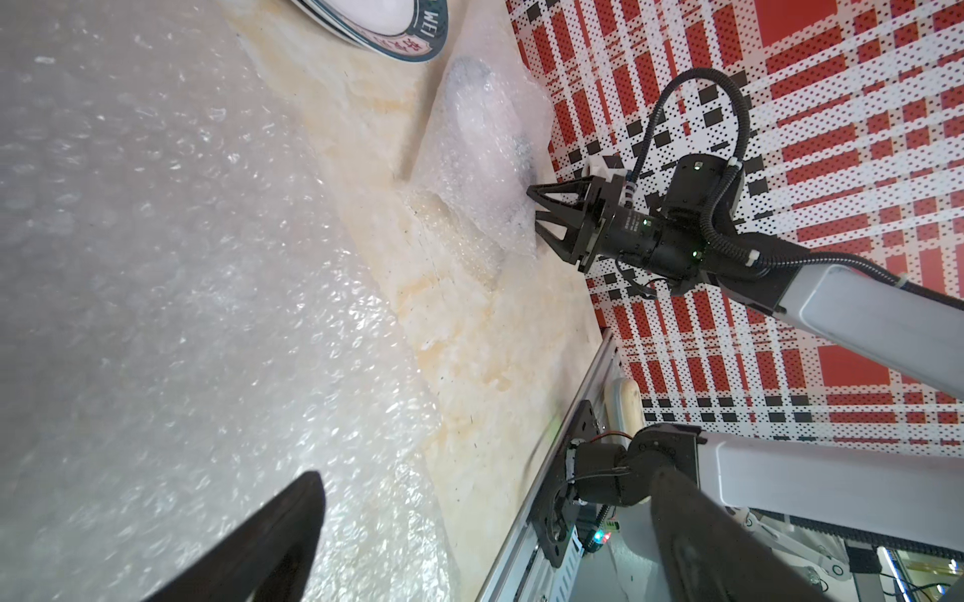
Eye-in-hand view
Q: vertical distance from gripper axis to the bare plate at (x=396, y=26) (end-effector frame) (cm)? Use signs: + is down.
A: -15.3
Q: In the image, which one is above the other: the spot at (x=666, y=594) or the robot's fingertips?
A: the robot's fingertips
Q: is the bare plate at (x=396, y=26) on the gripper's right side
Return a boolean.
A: false
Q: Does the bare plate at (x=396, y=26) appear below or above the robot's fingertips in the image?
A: above
